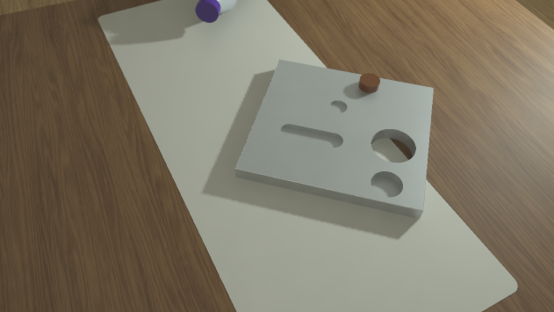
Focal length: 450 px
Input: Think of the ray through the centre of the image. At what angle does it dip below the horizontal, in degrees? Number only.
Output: 51
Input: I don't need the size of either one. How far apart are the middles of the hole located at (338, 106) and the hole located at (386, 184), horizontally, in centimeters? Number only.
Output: 11.0
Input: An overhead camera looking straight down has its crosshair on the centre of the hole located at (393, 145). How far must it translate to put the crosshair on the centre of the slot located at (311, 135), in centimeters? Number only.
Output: 8.4
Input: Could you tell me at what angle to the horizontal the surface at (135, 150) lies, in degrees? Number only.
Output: 0
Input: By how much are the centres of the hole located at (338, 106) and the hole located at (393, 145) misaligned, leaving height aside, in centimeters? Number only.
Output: 7.5
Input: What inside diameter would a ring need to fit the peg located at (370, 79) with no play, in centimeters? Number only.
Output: 2.3
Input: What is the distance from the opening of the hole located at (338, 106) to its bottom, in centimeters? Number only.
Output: 0.4
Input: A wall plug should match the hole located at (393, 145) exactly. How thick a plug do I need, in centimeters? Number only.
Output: 4.5
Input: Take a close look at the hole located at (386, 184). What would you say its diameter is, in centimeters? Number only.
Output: 3.1
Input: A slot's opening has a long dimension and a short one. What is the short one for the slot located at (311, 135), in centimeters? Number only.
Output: 2.0
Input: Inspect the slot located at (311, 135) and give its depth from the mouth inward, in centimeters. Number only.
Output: 0.5
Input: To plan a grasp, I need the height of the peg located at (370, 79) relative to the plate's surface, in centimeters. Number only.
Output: 0.9
